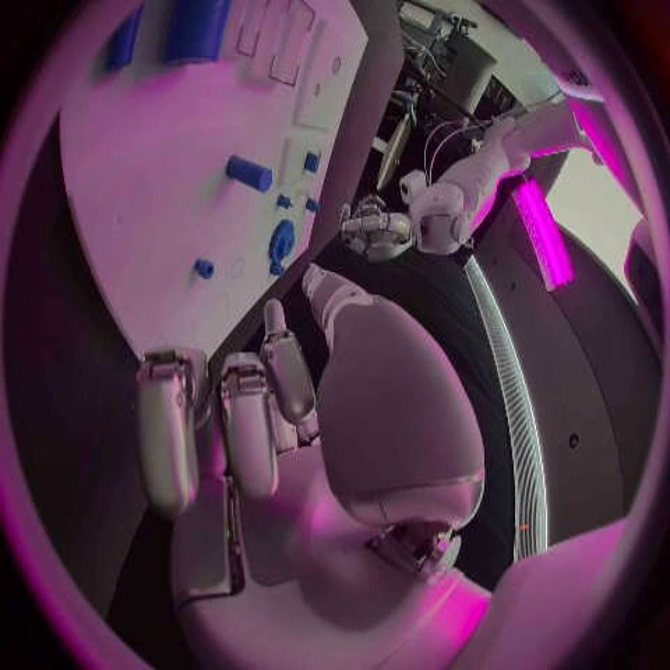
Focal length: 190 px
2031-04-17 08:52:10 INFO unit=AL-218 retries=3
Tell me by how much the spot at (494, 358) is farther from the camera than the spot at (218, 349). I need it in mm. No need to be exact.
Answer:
about 1264 mm
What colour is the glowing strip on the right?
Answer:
Bright pink or magenta
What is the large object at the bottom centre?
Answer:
A robotic hand
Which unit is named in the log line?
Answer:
AL-218
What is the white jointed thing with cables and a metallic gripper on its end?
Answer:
It is another robot arm.
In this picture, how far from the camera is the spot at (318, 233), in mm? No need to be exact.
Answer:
about 496 mm
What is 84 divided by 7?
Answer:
12
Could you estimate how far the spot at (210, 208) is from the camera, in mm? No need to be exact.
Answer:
about 121 mm
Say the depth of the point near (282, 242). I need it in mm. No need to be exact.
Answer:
about 280 mm
